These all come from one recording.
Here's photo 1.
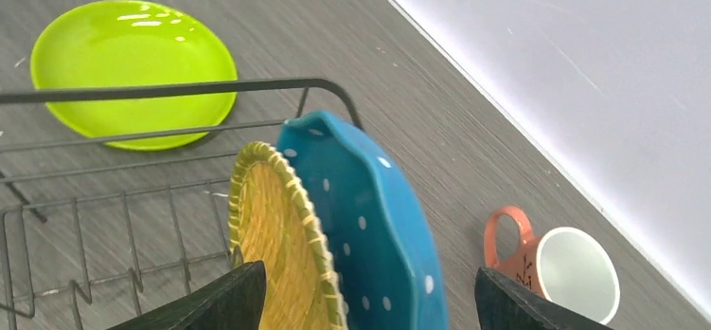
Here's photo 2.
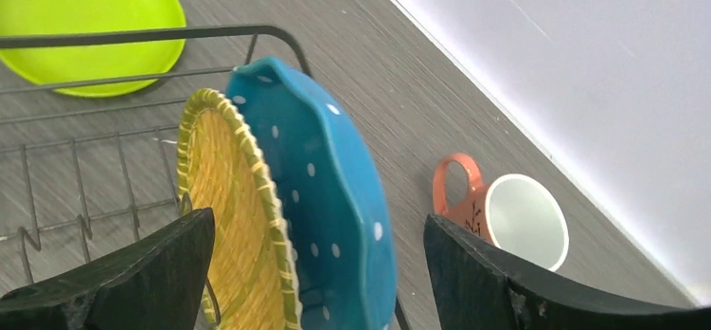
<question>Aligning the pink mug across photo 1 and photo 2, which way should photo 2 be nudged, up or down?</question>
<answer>down</answer>
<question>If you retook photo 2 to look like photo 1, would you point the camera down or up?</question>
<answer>up</answer>
